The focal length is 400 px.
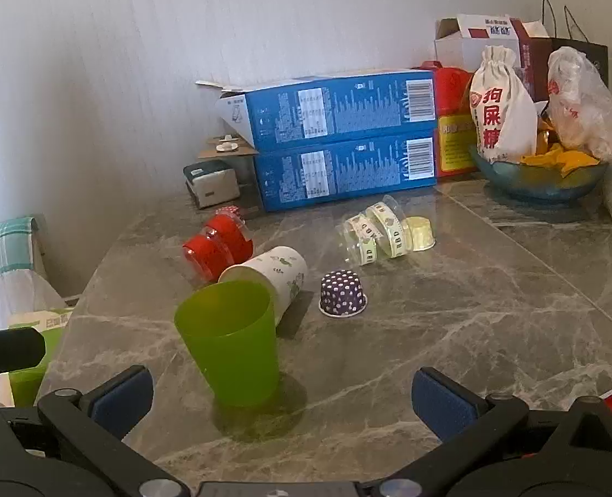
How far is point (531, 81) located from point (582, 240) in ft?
1.715

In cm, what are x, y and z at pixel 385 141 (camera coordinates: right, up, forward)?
(13.2, 17.7, 65.0)

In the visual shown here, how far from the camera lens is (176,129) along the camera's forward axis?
2.742ft

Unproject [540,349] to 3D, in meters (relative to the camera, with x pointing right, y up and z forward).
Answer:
(0.202, -0.083, 0.302)

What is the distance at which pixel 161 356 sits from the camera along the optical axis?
0.374m

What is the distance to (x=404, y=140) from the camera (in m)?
0.653

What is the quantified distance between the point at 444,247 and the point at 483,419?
1.421ft

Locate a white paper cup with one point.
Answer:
(272, 276)

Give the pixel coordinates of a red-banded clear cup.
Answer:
[215,249]

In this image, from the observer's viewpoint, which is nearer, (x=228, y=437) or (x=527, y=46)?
(x=228, y=437)

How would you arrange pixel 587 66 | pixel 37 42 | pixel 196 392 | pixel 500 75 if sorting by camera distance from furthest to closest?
1. pixel 37 42
2. pixel 500 75
3. pixel 587 66
4. pixel 196 392

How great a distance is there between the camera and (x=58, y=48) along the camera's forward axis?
27.81 inches

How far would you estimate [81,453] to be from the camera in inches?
2.35

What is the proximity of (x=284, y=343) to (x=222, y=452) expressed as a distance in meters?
0.127

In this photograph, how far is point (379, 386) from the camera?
0.303 metres

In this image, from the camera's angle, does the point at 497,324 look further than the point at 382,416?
Yes

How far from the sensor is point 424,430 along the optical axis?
25.6 centimetres

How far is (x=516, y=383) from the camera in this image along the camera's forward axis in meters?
0.276

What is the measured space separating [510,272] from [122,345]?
43.2cm
